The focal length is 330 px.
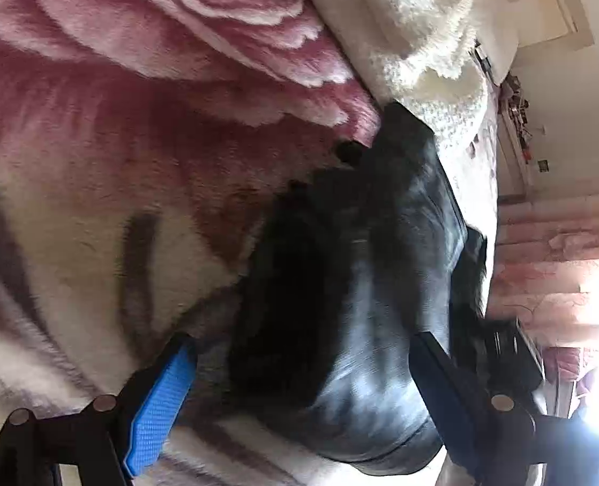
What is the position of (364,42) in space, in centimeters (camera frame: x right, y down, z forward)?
(5.9, -18.2, 25.4)

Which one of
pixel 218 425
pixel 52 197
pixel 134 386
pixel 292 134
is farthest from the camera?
pixel 292 134

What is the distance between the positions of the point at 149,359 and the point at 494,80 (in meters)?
1.177

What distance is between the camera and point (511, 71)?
1.043 meters

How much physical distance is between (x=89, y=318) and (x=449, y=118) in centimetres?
35.5

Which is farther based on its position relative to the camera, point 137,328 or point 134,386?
point 137,328

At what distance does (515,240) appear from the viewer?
1.188m

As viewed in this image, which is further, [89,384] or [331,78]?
[331,78]

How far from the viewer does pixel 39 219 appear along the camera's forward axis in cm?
10.7

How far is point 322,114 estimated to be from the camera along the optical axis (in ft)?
0.790

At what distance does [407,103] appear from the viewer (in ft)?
0.927

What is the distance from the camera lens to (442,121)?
30.4 centimetres

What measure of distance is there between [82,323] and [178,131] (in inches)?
4.19

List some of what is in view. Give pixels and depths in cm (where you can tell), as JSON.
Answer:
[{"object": "rose-patterned blanket", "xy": [83, 97], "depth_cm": 12.1}, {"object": "cream fleece", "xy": [405, 17], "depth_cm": 22.2}, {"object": "black leather garment", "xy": [352, 289]}]

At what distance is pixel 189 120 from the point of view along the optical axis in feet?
0.535

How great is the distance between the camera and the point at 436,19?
250mm

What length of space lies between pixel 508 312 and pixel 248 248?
4.068 ft

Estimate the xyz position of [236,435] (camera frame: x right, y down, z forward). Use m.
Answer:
(-0.036, 0.110, 0.162)
